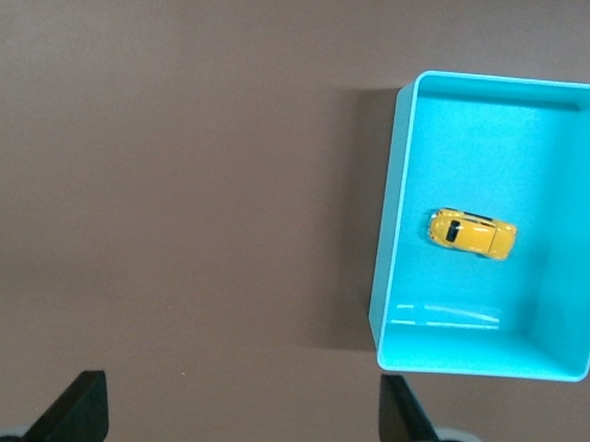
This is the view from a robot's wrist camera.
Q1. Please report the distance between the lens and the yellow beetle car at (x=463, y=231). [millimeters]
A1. 548 mm

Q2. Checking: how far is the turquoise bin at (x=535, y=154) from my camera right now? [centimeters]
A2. 56.7 cm

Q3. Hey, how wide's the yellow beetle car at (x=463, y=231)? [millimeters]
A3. 43 mm

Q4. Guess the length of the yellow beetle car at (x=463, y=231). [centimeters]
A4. 10.1 cm

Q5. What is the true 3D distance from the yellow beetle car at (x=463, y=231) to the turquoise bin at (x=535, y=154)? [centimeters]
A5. 13.6 cm

